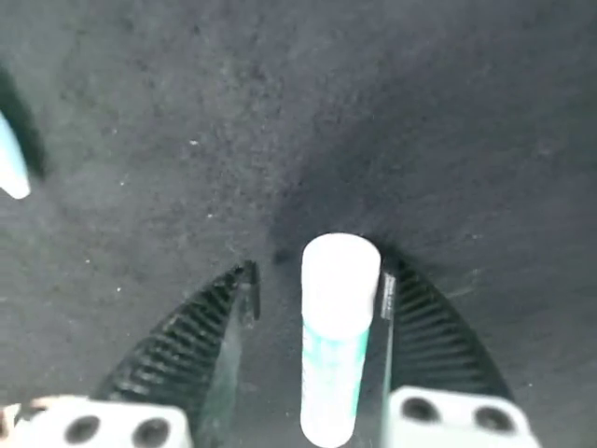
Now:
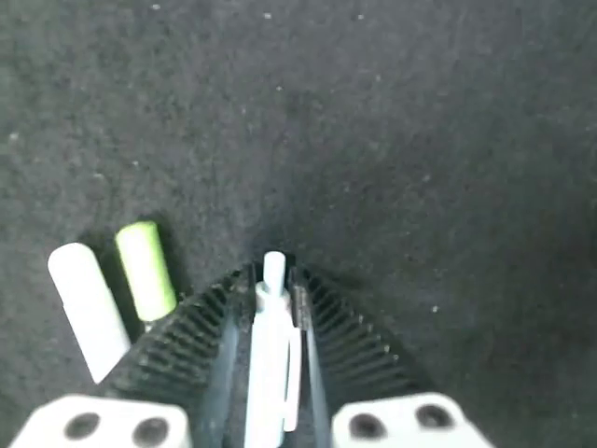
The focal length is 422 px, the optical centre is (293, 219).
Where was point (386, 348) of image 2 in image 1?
moved
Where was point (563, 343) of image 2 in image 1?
out of view
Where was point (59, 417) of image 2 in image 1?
on the gripper
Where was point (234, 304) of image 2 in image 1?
on the gripper
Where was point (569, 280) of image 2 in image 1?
out of view
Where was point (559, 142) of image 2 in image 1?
out of view
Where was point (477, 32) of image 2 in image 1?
out of view
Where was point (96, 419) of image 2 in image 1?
on the gripper
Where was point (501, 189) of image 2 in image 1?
out of view
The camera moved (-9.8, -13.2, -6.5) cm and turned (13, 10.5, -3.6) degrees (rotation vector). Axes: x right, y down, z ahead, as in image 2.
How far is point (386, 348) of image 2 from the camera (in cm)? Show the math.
In image 1: it moved, so can't triangulate
Depth ≈ 9.5 cm
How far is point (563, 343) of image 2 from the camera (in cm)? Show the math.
In image 1: out of view, so can't triangulate
Depth ≈ 12.9 cm
